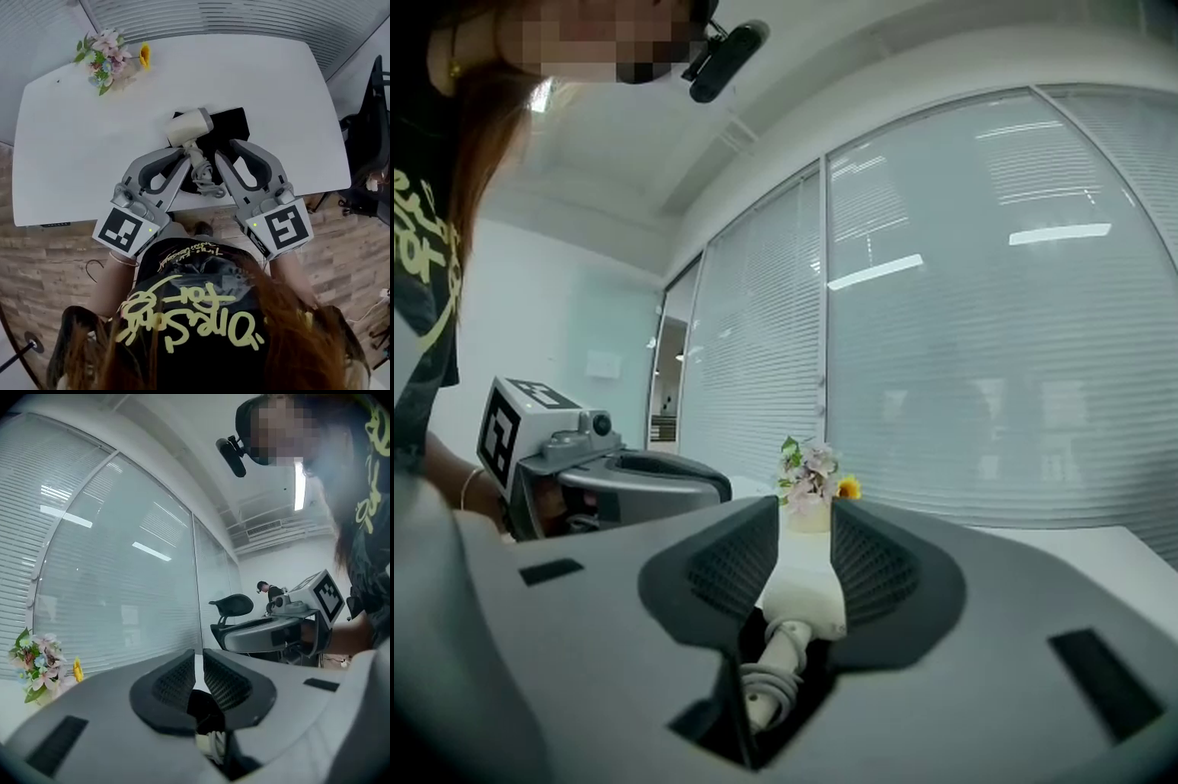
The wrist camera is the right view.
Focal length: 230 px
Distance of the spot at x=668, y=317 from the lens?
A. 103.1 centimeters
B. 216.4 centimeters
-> B
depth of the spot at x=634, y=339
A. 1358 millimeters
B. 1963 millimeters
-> B
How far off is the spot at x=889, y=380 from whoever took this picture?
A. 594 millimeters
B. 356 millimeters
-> A
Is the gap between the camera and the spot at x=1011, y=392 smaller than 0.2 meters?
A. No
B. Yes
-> A
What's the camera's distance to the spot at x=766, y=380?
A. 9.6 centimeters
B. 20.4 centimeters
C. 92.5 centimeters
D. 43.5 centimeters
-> C
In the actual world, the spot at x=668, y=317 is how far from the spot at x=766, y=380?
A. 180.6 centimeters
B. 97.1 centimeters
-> A
